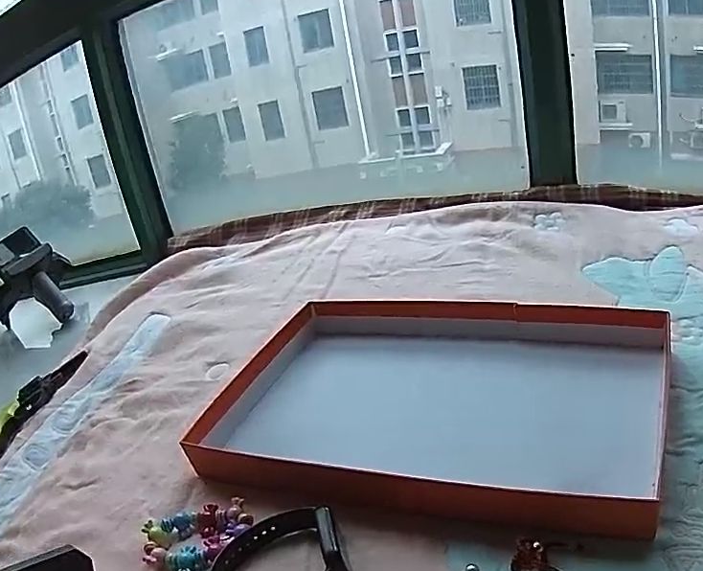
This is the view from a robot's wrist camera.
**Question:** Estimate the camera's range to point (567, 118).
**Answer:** About 65.5 centimetres

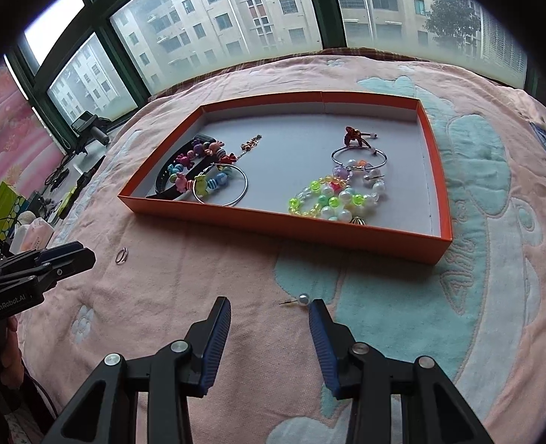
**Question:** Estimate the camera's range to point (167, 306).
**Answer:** About 15.0 centimetres

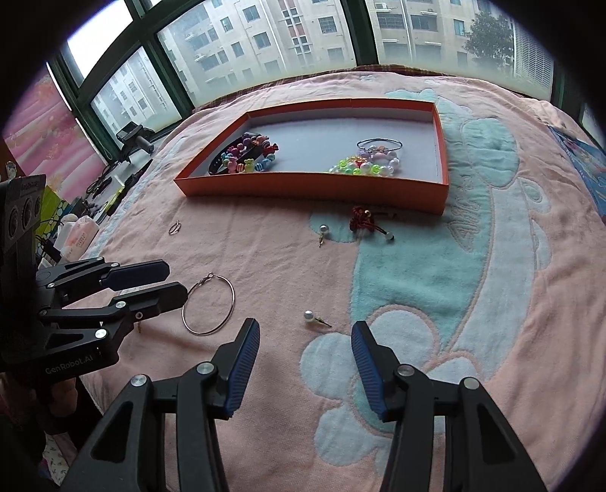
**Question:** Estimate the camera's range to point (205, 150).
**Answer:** About 28.9 centimetres

